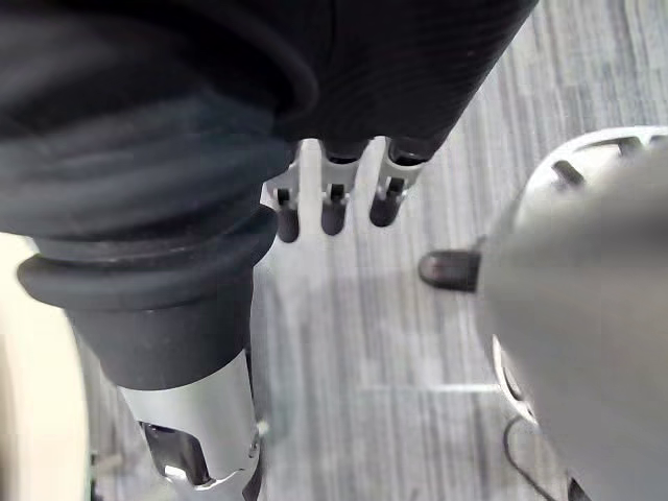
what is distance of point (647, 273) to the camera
Roughly 13.1 cm.
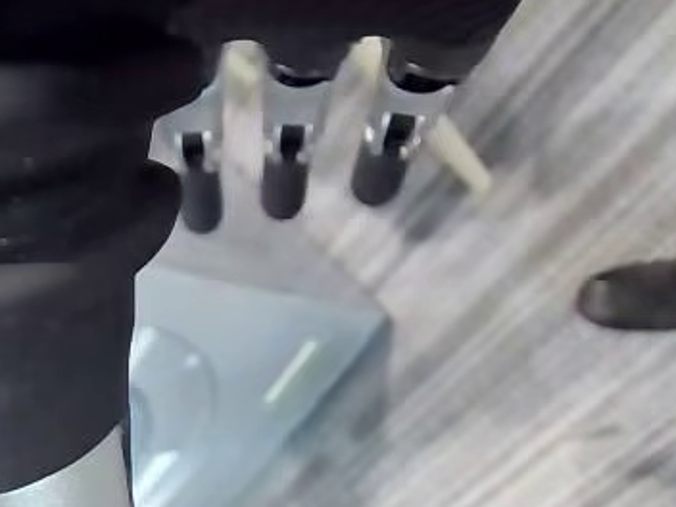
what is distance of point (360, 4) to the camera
Roughly 7.4 cm.
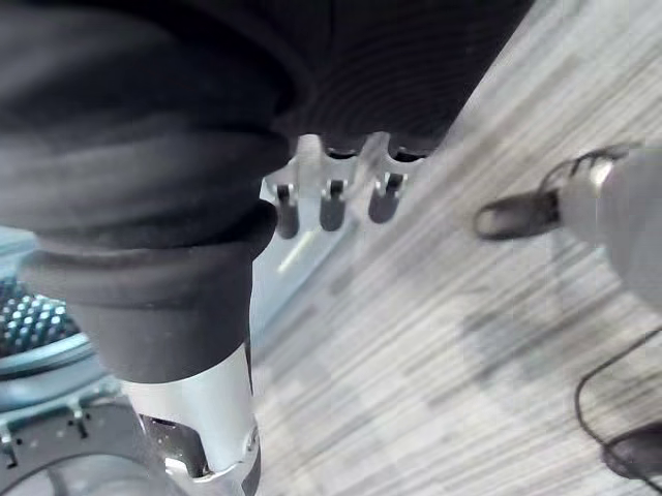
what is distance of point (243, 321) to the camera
Roughly 6.8 cm.
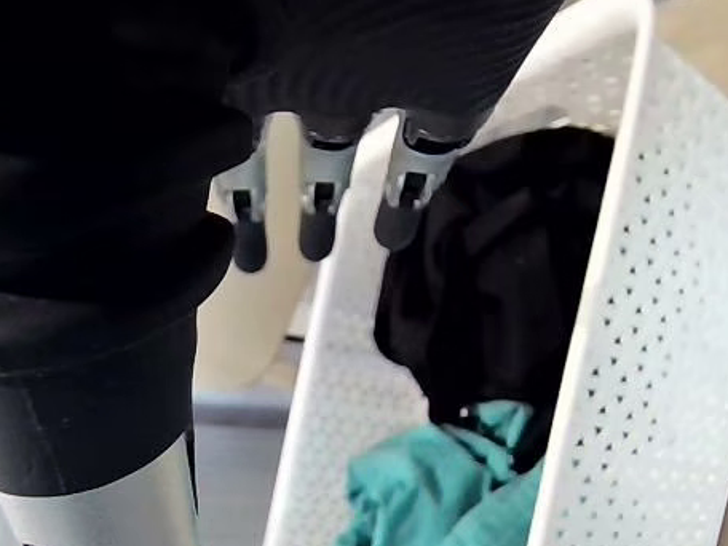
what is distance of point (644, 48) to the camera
Roughly 18.0 cm.
